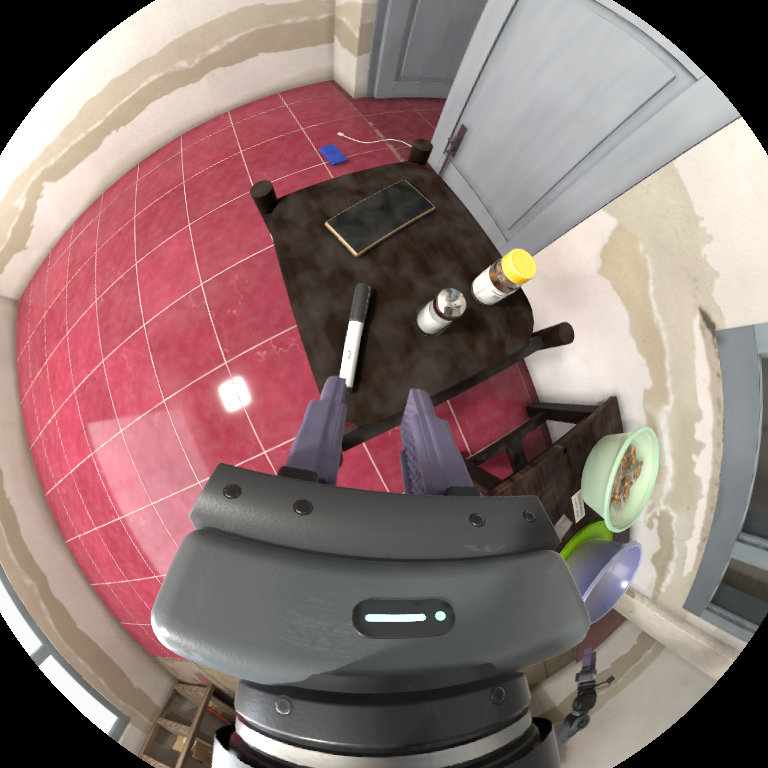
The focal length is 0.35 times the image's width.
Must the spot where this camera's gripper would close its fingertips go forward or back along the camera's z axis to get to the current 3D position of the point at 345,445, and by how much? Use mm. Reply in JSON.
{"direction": "forward", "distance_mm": 190}

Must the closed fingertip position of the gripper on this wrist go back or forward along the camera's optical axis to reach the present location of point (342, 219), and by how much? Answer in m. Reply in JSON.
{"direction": "forward", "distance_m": 0.168}

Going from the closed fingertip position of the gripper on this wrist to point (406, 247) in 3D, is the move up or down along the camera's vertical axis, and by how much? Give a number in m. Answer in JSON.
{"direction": "up", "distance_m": 0.200}

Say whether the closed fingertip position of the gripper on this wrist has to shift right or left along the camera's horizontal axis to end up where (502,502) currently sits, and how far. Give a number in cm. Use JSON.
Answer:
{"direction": "right", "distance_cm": 3.9}

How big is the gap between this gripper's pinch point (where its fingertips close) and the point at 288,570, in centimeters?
11.6

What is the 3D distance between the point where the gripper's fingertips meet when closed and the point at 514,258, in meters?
0.229

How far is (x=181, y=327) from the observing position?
0.709 m

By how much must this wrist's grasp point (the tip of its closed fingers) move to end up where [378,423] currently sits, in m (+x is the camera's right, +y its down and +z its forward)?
(-0.002, 0.040, 0.196)

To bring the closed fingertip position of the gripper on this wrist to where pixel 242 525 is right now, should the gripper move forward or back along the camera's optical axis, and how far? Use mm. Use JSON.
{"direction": "back", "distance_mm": 107}

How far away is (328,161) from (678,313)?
1169mm

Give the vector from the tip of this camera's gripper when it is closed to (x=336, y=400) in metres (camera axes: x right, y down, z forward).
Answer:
(-0.016, -0.004, -0.032)

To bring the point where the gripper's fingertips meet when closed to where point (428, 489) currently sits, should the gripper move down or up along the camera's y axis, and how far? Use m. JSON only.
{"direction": "down", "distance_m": 0.023}

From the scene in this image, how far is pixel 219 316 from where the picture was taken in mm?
728

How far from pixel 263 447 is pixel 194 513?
781 millimetres

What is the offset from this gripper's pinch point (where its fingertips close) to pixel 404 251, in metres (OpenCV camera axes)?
(0.033, -0.194, 0.186)

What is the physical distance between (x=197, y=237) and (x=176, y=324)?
1.098ft

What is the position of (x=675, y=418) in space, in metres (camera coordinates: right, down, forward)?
(0.628, 0.074, 0.330)

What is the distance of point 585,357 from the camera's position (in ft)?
1.862

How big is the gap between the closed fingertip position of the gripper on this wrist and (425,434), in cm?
4.9

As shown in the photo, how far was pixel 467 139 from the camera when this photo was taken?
22.70 inches
